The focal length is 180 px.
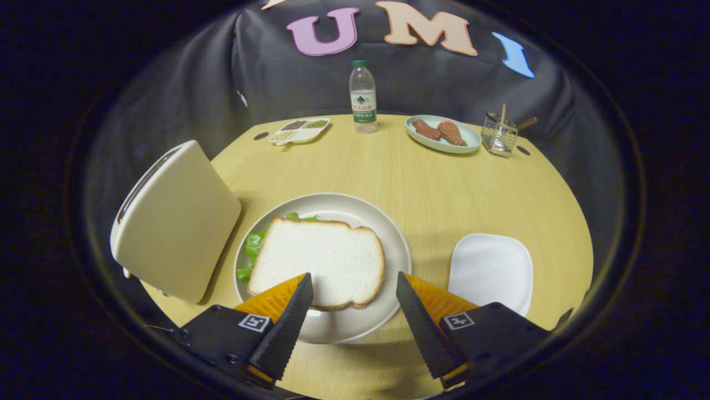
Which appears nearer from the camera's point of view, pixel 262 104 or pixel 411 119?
pixel 411 119

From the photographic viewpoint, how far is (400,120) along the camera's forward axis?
54.5 centimetres

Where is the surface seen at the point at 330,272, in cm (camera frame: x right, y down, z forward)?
(-2.9, 7.3, 16.6)

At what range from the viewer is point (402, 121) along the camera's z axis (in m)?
0.54

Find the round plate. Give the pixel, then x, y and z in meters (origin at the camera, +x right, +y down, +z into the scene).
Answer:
(396, 244), at (0.042, 0.049, 0.201)

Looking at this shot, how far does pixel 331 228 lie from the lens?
0.649 ft

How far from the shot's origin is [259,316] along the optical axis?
0.216 feet

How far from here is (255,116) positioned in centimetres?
70.1

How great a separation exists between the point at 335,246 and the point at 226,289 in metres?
0.19

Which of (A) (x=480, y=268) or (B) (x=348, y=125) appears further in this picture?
(B) (x=348, y=125)

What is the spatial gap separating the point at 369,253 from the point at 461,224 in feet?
0.52

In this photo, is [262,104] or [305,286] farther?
[262,104]

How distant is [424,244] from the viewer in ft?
0.74

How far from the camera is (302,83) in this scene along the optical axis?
0.60m

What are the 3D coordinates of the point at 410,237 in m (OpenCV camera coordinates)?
(0.068, 0.047, 0.236)

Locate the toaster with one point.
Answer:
(175, 221)

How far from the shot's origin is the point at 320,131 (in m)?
0.46

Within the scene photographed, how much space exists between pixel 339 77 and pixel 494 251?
33.38 inches

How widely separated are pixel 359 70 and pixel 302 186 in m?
0.35
